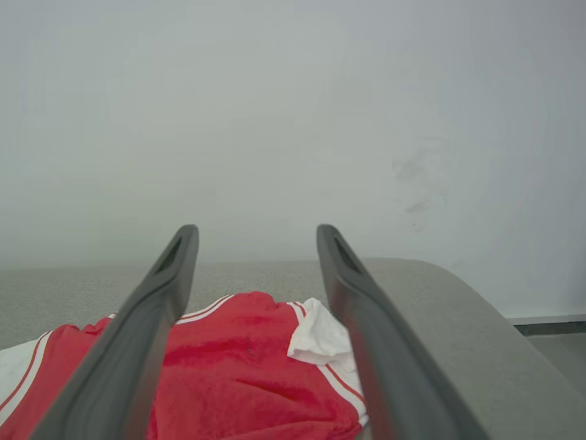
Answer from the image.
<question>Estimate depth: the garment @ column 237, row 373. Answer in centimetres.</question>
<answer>Around 25.5 centimetres</answer>
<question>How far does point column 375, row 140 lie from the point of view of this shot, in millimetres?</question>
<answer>Around 586 millimetres</answer>
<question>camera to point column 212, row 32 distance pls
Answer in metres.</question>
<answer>Around 0.486 metres</answer>
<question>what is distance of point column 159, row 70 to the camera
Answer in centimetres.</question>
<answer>Around 49.9 centimetres</answer>
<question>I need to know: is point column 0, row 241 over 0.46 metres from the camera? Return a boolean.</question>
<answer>True</answer>
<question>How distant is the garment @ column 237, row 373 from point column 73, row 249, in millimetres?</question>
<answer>Around 582 millimetres</answer>
